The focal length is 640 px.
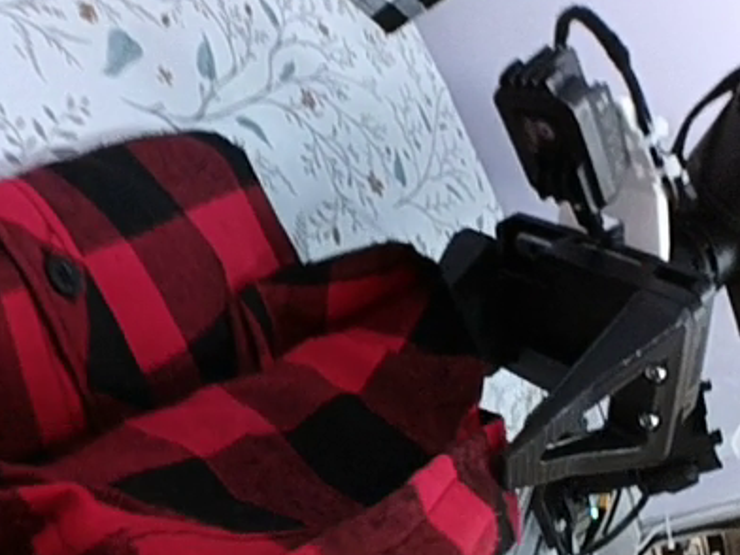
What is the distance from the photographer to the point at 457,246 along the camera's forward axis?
257 mm

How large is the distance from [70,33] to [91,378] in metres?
0.16

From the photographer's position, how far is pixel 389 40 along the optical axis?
56.3cm

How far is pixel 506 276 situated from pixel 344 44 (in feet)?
0.94

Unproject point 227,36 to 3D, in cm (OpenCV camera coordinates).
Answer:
(-8.0, -13.6, 34.0)

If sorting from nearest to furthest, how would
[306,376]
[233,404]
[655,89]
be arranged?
[233,404] → [306,376] → [655,89]

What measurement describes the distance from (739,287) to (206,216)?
0.862ft

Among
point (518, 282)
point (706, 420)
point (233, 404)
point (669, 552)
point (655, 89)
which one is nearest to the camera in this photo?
point (233, 404)

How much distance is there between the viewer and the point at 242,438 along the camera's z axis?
0.17m

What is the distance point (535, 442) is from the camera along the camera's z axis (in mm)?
186

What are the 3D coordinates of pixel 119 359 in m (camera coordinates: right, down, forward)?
(-0.071, 0.023, 0.171)

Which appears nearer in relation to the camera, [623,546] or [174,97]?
[174,97]

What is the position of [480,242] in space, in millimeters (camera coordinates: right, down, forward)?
(44, -14, 256)

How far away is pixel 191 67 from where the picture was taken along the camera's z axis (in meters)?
0.30

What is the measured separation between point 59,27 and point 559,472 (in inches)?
10.20

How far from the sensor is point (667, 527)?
75.0 centimetres

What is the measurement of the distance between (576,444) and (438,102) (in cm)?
47.0

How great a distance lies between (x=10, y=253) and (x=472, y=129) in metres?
0.62

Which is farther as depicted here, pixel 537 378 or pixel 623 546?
pixel 623 546

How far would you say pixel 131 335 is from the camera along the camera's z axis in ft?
0.58

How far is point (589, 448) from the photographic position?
205 mm

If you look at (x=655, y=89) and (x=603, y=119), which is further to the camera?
(x=655, y=89)

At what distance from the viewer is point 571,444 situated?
204 millimetres
